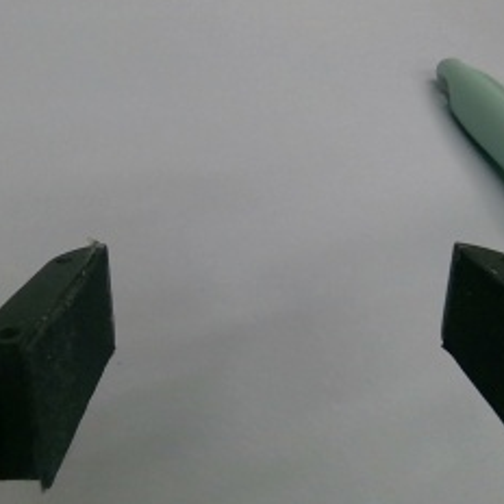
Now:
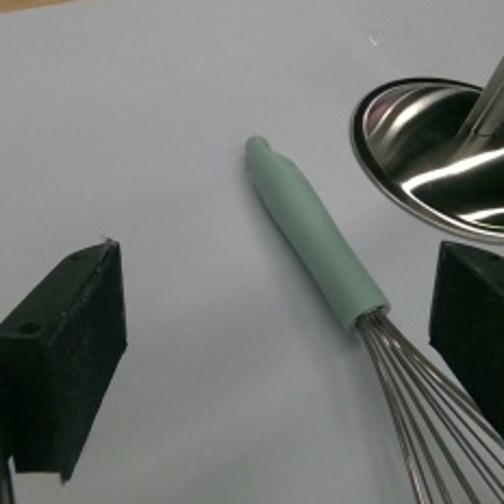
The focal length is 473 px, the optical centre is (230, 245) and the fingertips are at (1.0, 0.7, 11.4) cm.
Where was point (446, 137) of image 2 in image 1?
out of view
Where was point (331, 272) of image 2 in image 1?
out of view
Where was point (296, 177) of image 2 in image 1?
[500, 89]
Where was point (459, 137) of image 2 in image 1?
out of view
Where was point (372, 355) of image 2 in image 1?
out of view
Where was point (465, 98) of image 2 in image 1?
out of view
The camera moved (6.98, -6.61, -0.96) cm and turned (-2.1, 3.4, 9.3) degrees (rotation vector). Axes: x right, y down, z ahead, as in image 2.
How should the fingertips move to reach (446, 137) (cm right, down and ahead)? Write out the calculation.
Match in image 1: out of view, so can't triangulate
Depth ~ 29.1 cm
Right of the camera = (x - centre x) * depth / focal length = (446 - 230) * 29.1 / 473 = 13.3 cm
Down from the camera = (y - centre y) * depth / focal length = (137 - 245) * 29.1 / 473 = -6.6 cm
From the fingertips = (right, down, depth) - fingertips = (13.3, -6.6, 29.1) - (1.0, 0.7, 11.4) = (12.3, -7.3, 17.7) cm
If I closed now, would that point be between the fingertips? no
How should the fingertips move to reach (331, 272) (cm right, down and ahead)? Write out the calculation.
Match in image 1: out of view, so can't triangulate
Depth ~ 20.6 cm
Right of the camera = (x - centre x) * depth / focal length = (331 - 230) * 20.6 / 473 = 4.4 cm
Down from the camera = (y - centre y) * depth / focal length = (272 - 245) * 20.6 / 473 = 1.2 cm
From the fingertips = (right, down, depth) - fingertips = (4.4, 1.2, 20.6) - (1.0, 0.7, 11.4) = (3.4, 0.5, 9.2) cm
If I closed now, would that point be between the fingertips? no
